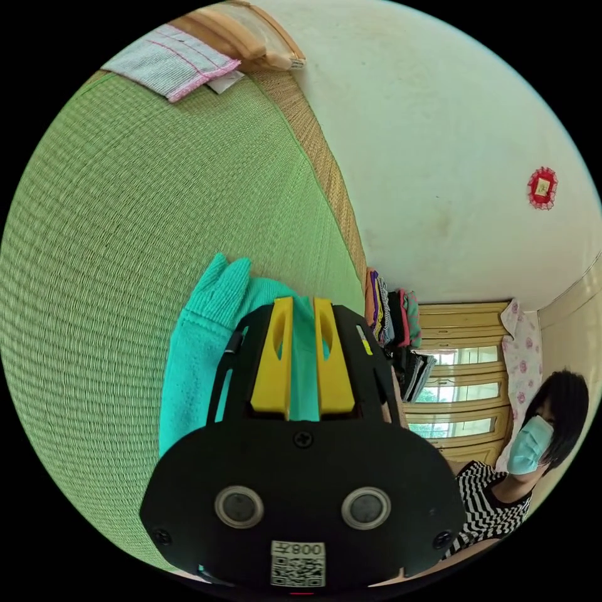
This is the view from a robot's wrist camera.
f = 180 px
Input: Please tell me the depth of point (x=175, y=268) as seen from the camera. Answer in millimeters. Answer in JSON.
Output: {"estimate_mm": 124}
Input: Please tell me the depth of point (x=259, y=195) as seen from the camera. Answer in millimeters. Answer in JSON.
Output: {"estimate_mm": 218}
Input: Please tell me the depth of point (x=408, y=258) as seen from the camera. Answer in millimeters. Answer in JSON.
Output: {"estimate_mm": 1067}
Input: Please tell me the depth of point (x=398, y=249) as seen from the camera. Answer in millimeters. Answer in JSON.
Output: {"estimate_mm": 1009}
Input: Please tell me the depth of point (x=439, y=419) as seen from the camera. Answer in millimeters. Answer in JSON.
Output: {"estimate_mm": 1248}
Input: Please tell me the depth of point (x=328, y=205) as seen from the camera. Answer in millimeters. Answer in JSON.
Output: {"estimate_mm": 478}
